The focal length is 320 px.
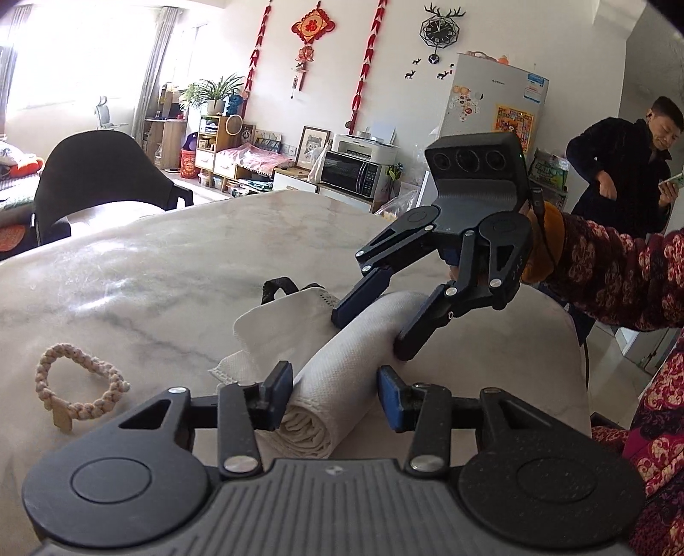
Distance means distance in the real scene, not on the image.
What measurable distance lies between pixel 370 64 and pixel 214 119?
70.26 inches

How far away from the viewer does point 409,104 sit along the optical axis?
208.8 centimetres

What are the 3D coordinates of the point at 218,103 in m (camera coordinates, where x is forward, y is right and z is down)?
(2.883, -1.287, -2.120)

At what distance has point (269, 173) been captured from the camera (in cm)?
268.0

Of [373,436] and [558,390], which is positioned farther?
[558,390]

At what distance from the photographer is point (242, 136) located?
306.2 centimetres

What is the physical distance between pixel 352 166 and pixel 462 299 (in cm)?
223.3

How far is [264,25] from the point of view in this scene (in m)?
2.439

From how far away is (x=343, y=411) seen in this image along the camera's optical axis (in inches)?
4.99

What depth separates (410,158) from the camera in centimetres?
223.9

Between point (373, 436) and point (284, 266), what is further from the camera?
point (284, 266)

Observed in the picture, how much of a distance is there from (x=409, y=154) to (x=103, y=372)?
2.479m

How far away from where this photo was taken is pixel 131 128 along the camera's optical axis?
359.3cm

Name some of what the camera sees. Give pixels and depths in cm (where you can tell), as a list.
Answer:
- braided cord bracelet (77,385)
- marble table (171,265): 27.7 cm
- white shopping bag (338,368): 13.8 cm
- black chair (107,171): 76.2 cm
- standing person (633,163)

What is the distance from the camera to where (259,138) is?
9.732ft

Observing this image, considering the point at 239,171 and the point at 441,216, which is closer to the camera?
the point at 441,216

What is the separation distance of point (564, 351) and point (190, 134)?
408.5 centimetres

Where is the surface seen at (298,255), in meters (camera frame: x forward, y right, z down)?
(0.354, -0.041, -0.045)
